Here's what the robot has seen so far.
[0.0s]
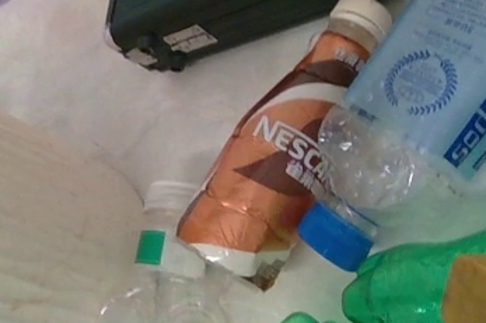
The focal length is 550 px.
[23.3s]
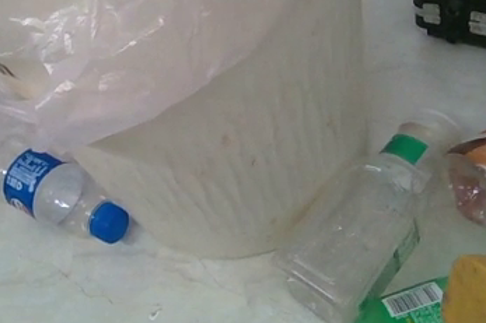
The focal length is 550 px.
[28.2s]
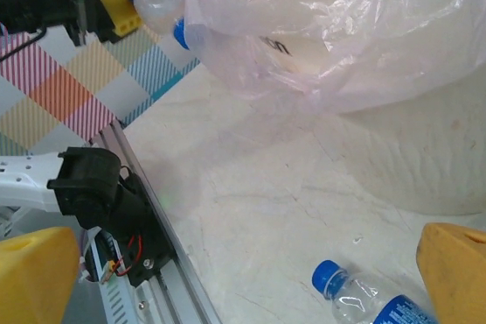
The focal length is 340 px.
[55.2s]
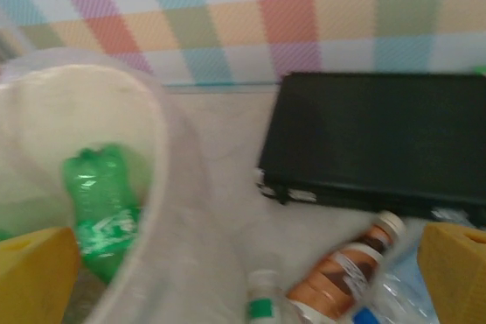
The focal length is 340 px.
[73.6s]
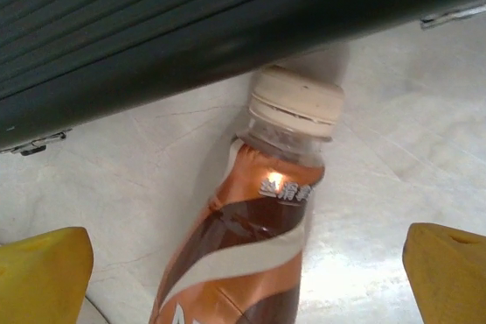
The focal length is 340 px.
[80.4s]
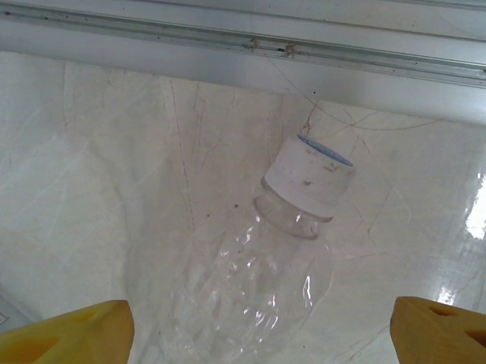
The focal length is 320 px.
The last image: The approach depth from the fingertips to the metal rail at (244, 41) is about 11.0 cm.
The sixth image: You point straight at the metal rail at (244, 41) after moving 0.8 cm to the left and 7.2 cm up.
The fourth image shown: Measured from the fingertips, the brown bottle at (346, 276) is 31.0 cm away.
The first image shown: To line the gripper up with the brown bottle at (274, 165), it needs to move 5.1 cm to the right.
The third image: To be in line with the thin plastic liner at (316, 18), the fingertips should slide 3.4 cm to the right.
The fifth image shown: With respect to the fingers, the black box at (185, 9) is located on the left.
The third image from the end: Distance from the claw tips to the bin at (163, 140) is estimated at 12.6 cm.
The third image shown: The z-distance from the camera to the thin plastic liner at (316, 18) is 16.5 cm.
